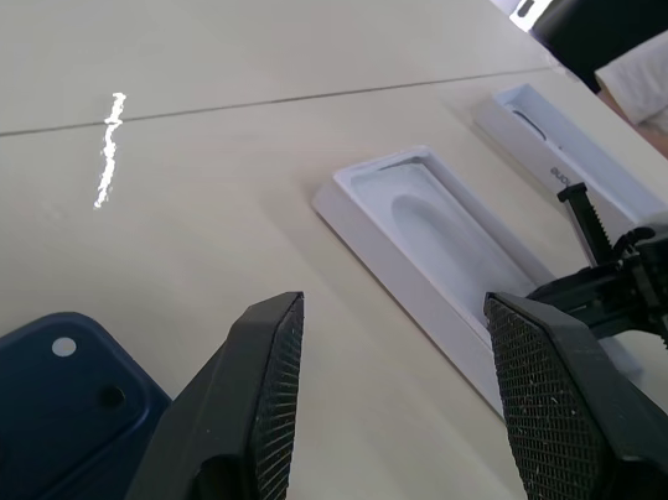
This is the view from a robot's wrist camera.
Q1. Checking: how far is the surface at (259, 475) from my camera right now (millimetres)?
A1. Its depth is about 63 mm.

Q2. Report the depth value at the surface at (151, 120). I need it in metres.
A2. 0.233 m, roughly.

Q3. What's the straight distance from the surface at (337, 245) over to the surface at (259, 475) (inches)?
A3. The distance is about 6.9 in.

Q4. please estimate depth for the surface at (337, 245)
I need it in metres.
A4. That's 0.236 m.

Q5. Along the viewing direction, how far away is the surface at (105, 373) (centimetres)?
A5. About 14.2 cm from the camera.

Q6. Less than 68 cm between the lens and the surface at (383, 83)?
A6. yep

